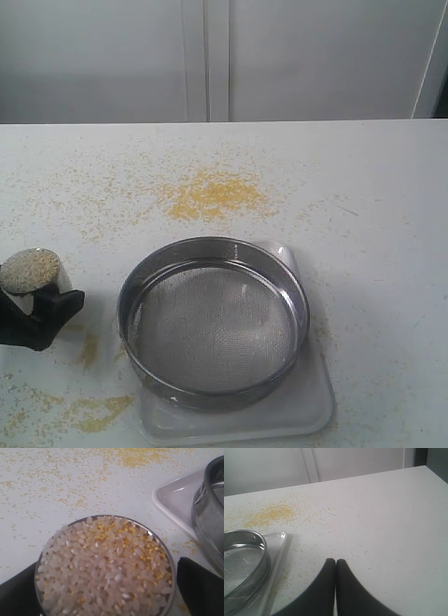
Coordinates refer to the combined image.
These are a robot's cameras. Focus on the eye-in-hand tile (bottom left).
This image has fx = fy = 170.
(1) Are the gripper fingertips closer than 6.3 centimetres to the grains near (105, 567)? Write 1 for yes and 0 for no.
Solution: 1
